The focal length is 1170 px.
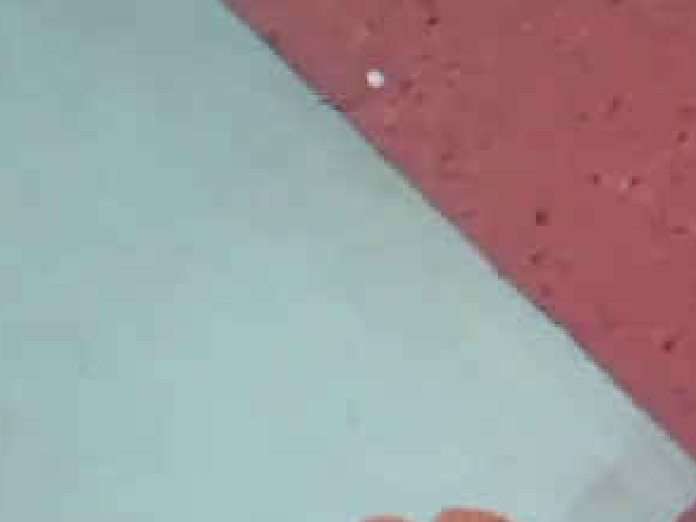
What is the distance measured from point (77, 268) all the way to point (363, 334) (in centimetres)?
5.5

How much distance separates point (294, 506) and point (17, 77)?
0.091 metres

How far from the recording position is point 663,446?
0.614 feet

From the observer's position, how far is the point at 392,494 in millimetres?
203

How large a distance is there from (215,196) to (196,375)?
0.032 meters

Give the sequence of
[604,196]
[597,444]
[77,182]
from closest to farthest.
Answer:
1. [604,196]
2. [597,444]
3. [77,182]

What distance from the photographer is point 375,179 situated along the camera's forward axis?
0.198 m

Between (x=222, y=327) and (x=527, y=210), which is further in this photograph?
(x=222, y=327)

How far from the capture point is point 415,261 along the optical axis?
0.197 metres

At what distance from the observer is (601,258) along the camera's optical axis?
13.9 centimetres

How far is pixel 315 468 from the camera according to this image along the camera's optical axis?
207mm

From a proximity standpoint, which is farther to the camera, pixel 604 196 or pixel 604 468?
pixel 604 468

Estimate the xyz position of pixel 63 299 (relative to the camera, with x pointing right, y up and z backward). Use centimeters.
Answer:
(-5.1, -0.7, -21.9)

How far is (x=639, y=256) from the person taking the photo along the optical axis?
13.8 centimetres

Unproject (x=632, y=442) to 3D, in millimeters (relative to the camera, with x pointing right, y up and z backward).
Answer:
(47, -30, -189)

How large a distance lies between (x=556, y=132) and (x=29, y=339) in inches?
4.75

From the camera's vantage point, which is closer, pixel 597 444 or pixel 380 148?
pixel 380 148

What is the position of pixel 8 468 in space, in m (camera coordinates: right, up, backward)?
(-0.063, -0.039, -0.226)

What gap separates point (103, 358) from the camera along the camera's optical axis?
21.7 cm

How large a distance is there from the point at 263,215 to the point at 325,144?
1.7 cm

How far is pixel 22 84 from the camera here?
0.711 feet

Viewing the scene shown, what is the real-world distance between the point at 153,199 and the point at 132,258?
0.012 meters

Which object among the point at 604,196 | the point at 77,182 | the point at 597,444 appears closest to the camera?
the point at 604,196
